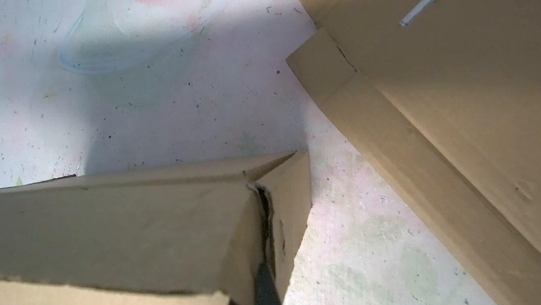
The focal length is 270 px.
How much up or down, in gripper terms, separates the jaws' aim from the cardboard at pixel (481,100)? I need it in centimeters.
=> Should be 0.6 centimetres up.
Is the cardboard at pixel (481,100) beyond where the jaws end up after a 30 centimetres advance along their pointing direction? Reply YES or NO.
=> NO
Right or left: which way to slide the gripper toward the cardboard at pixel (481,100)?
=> My answer: right.
